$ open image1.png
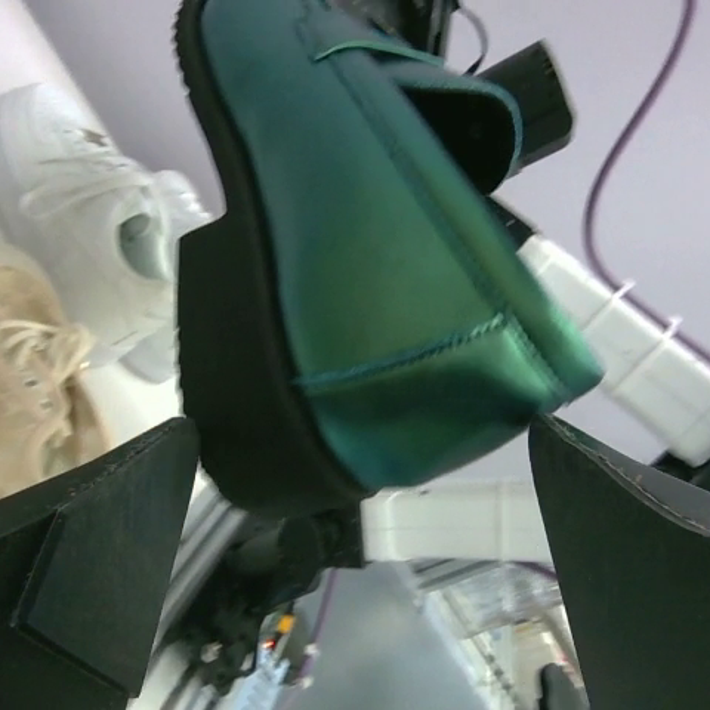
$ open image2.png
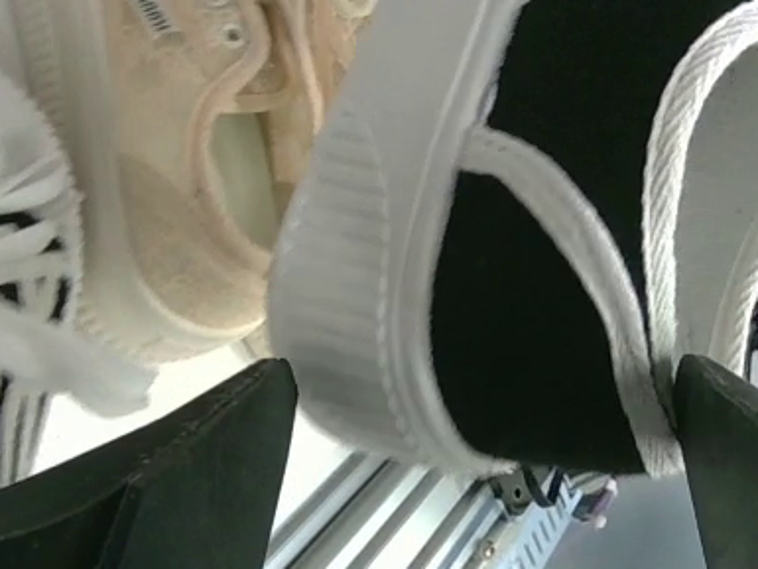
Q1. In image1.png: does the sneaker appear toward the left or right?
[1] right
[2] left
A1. 2

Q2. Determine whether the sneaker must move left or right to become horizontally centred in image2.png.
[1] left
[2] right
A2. 1

